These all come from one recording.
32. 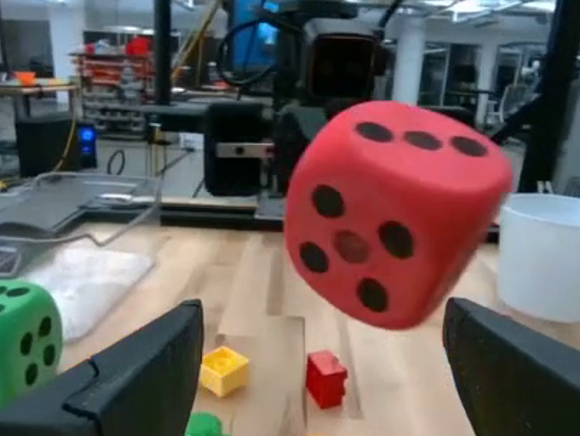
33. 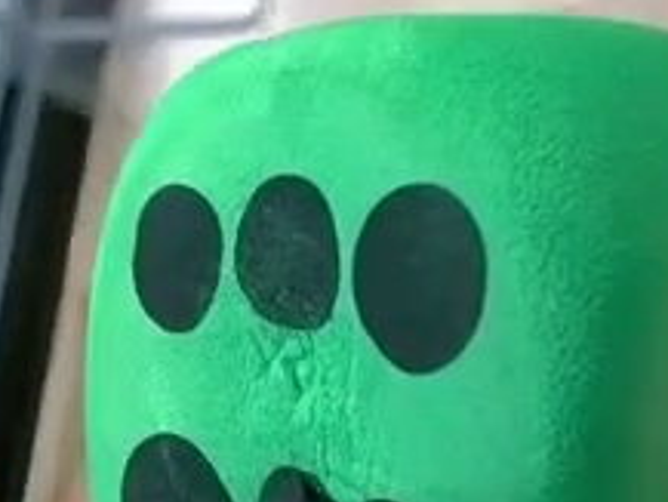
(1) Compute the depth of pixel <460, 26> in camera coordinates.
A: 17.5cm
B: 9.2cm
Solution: B
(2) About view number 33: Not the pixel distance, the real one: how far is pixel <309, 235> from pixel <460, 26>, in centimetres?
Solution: 2.4cm
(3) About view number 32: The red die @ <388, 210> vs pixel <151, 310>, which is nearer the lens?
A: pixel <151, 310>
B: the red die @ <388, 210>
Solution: B
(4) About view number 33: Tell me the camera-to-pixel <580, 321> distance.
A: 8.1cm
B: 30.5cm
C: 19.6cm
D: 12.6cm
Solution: A
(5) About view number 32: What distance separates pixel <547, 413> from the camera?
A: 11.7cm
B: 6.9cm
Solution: B
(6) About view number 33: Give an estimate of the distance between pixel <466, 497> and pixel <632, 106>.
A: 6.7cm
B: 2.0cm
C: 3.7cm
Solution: C
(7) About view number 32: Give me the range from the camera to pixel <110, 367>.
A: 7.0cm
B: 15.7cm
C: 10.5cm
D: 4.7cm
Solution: A
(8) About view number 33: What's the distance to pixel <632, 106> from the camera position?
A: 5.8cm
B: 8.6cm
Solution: B
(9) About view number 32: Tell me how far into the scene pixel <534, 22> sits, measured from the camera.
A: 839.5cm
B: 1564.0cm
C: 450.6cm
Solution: C
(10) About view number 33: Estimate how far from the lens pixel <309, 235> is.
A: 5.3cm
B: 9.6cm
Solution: B
